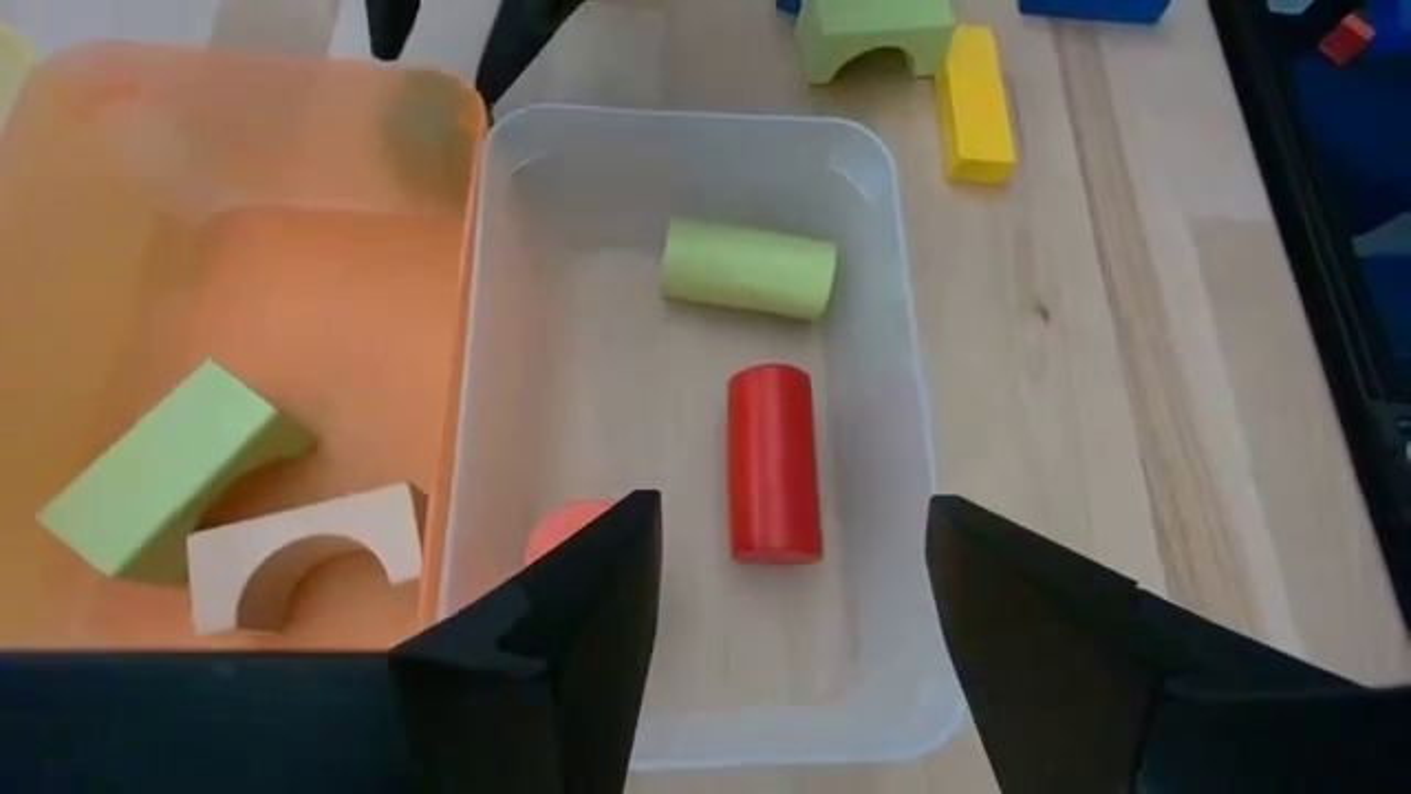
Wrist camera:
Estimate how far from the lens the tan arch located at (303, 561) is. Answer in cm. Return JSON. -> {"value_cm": 21.2}
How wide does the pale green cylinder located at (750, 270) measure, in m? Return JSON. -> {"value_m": 0.028}
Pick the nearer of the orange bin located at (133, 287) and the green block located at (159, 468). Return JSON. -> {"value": "green block"}
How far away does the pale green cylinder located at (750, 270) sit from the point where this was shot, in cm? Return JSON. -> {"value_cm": 24.9}
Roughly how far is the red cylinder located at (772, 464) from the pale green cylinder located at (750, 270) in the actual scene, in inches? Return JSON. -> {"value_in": 2.7}
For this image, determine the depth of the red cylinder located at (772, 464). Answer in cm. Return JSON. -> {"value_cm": 22.8}
